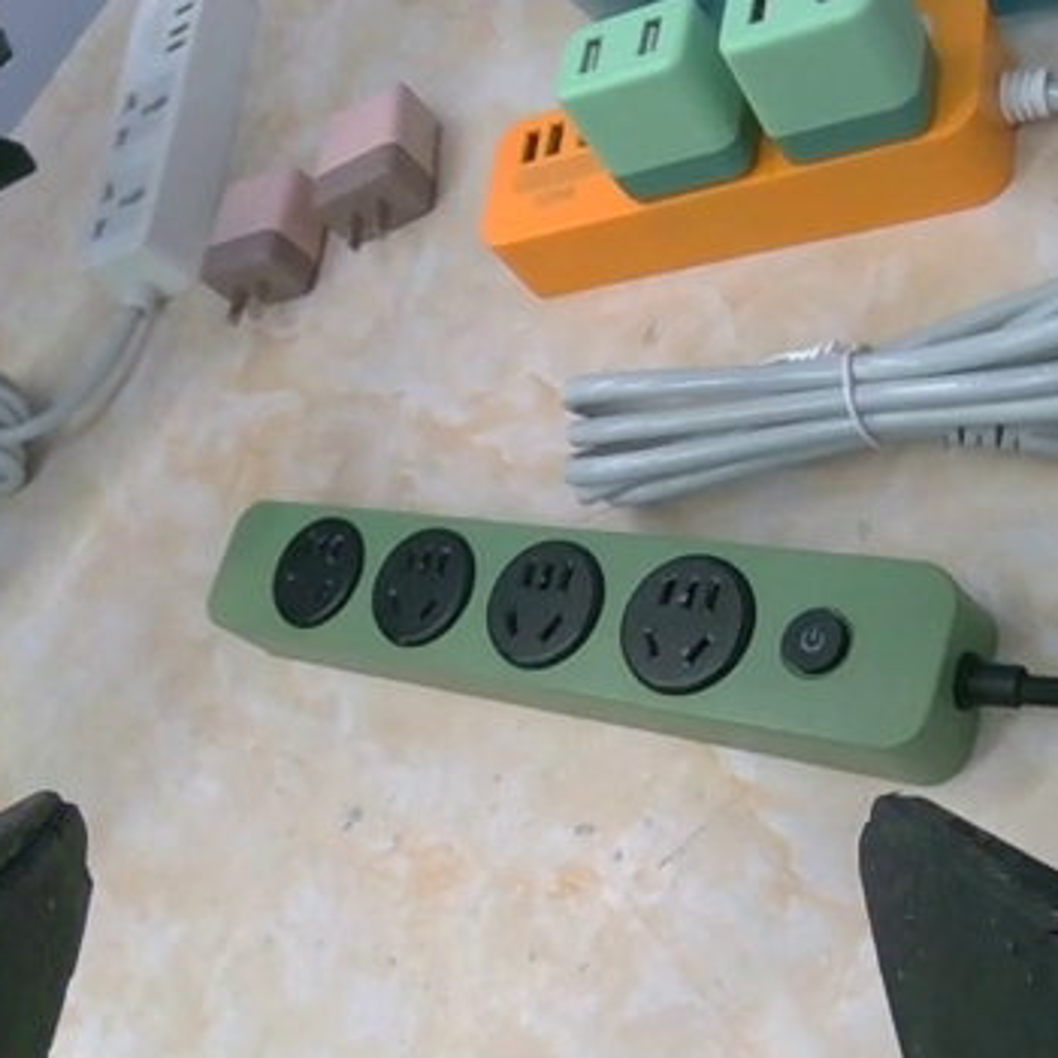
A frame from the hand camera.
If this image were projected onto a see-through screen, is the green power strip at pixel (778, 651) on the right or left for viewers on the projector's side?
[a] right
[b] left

[a]

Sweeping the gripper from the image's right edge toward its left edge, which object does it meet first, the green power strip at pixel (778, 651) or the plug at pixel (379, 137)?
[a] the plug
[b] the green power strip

[b]

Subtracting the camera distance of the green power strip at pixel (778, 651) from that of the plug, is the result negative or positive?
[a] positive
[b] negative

[a]

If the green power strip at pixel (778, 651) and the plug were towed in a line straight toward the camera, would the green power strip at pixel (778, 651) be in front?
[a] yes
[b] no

[a]

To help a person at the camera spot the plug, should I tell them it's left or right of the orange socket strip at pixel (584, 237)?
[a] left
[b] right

[a]

